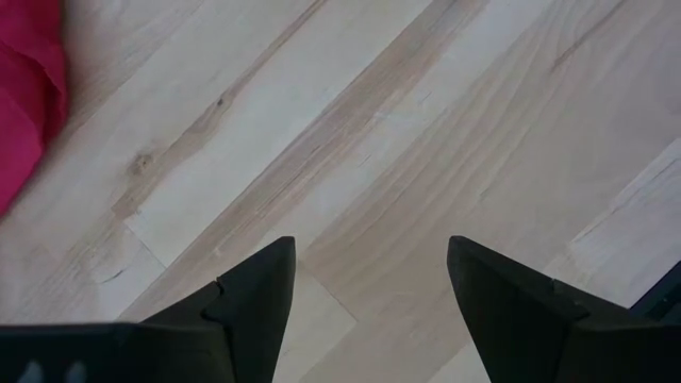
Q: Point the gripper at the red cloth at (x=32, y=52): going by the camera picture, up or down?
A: Up
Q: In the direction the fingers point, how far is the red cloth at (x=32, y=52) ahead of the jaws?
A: About 9cm
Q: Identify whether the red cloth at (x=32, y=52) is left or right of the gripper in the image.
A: Left
